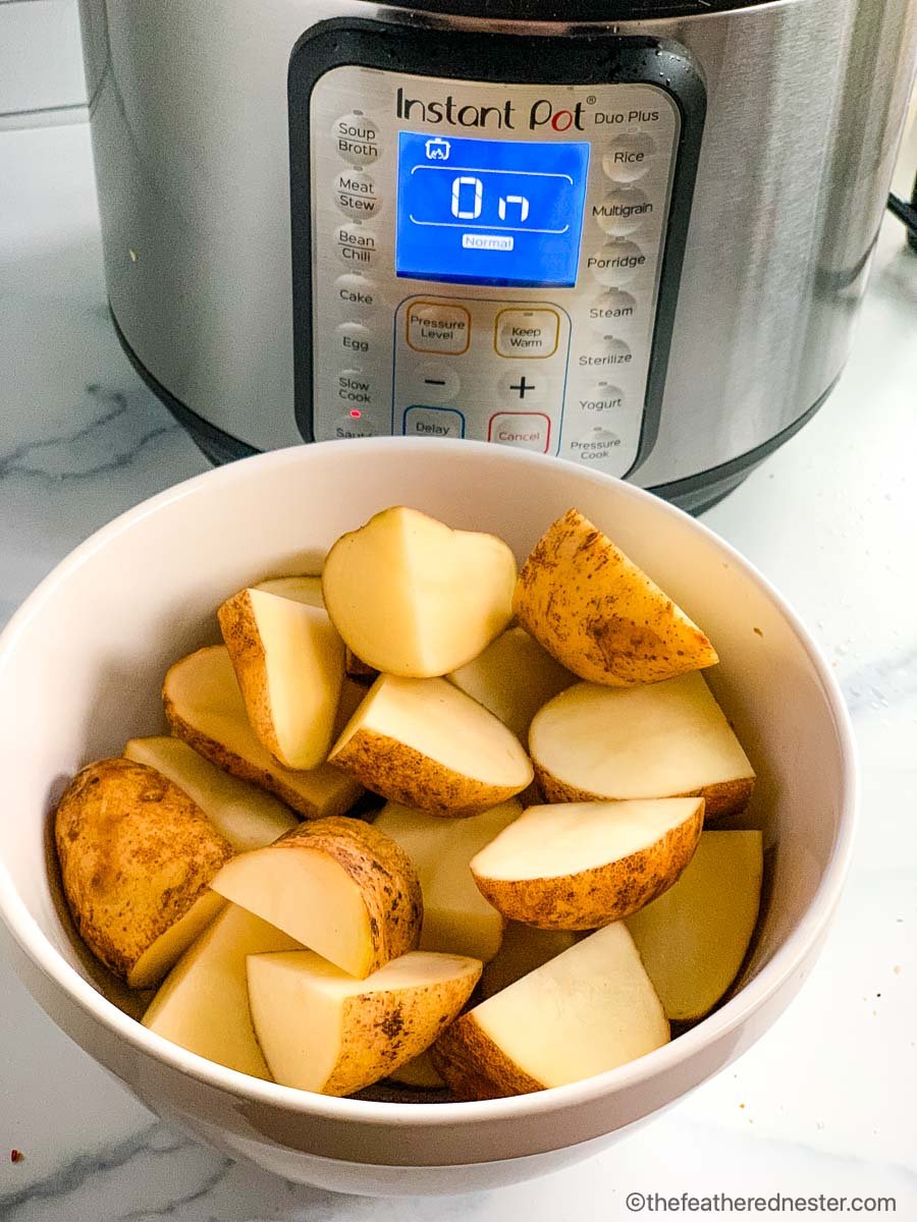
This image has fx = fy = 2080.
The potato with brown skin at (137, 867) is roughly 5 centimeters across.
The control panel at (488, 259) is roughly 12 centimeters across.
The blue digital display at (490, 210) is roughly 6 centimeters across.
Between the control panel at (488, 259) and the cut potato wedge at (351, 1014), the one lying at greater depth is the control panel.
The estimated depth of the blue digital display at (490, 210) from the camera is 63 centimeters.
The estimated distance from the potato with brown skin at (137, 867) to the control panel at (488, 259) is 22 centimeters.
